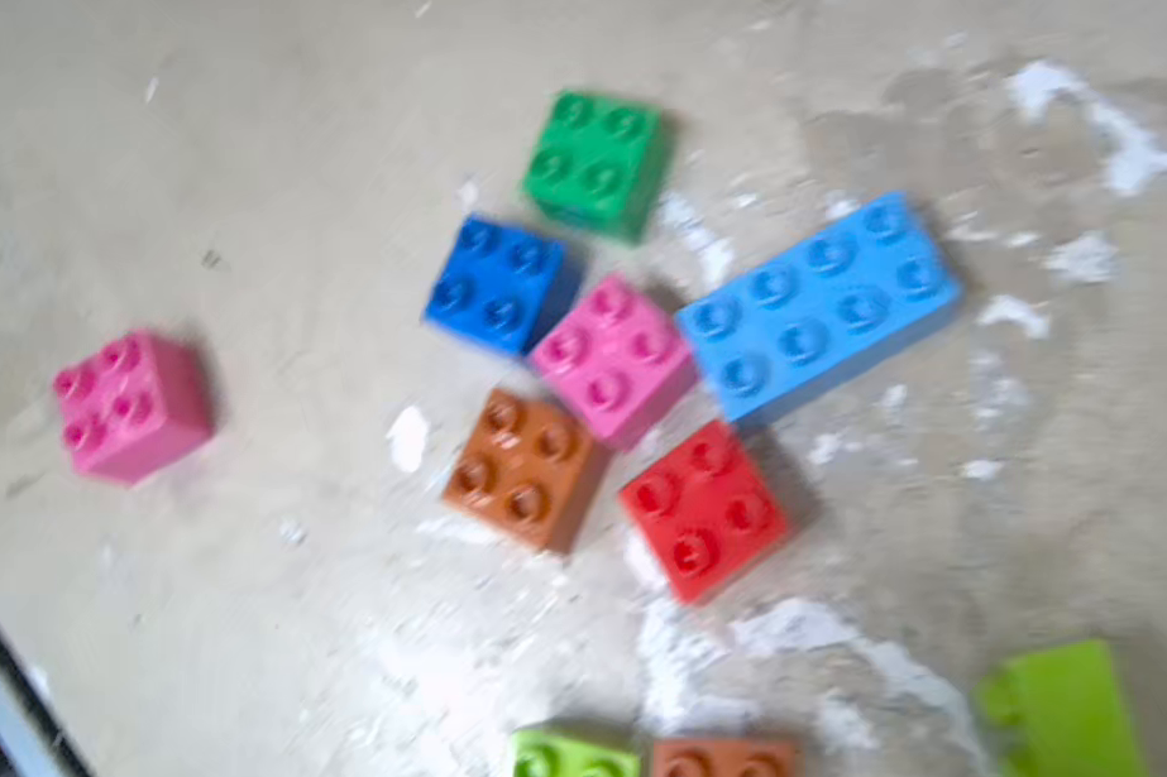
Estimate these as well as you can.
width across the pink brick at column 616, row 361:
3.5 centimeters
depth reading for the pink brick at column 616, row 361:
22.0 centimeters
depth to the green brick at column 1071, row 766:
16.8 centimeters
